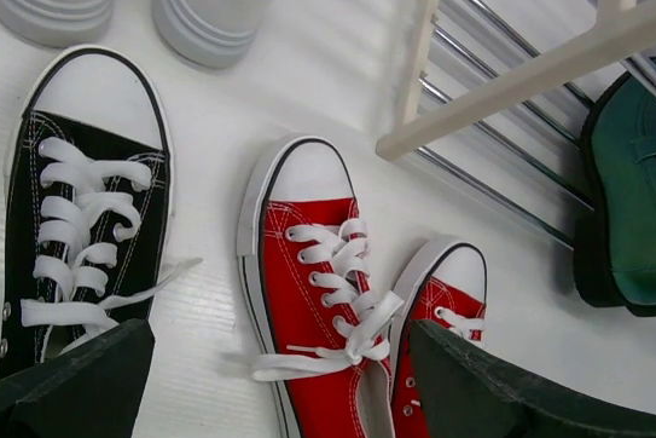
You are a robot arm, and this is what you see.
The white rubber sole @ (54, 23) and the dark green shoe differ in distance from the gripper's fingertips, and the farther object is the dark green shoe.
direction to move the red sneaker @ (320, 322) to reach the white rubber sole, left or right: left
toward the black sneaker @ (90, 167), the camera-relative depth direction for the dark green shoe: closer
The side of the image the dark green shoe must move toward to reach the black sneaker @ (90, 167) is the left.
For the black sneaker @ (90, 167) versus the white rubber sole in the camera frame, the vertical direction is down.
